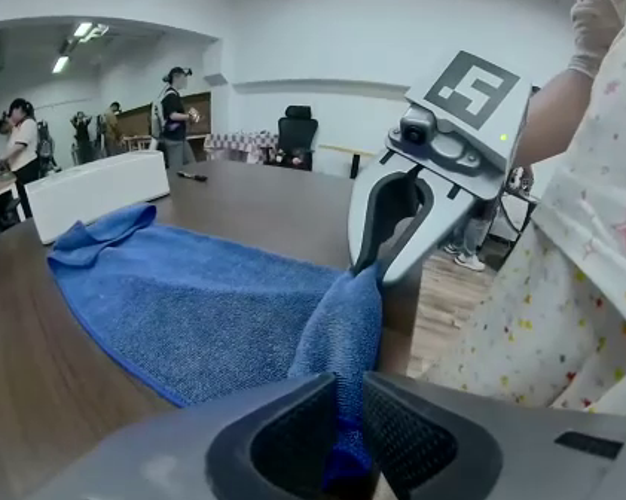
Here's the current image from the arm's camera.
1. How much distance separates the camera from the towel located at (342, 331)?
about 0.122 m
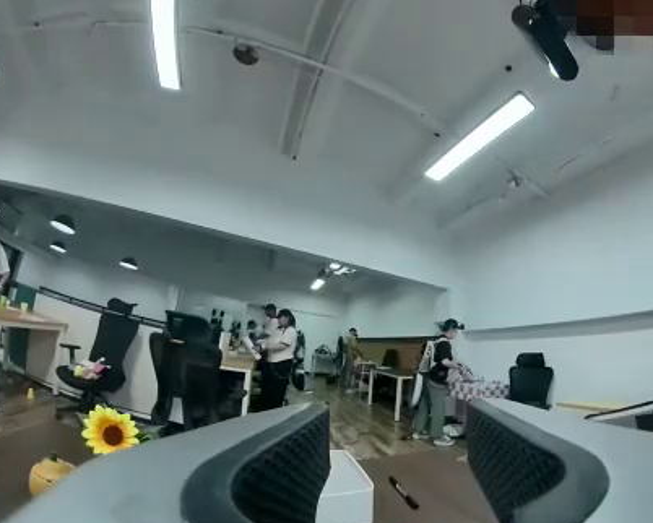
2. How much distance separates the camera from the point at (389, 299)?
about 5.173 m
